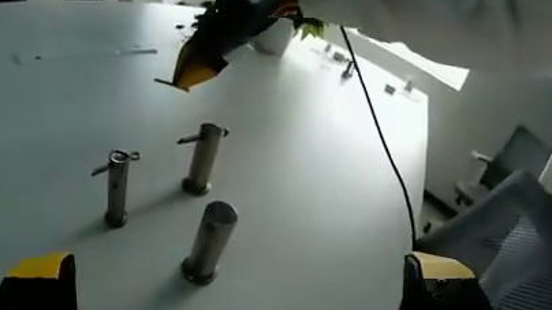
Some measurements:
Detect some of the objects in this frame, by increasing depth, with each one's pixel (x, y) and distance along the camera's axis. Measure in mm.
- metal cylindrical pin: [219, 220]; 156 mm
- metal cylindrical pin: [118, 165]; 172 mm
- metal cylindrical pin: [208, 139]; 234 mm

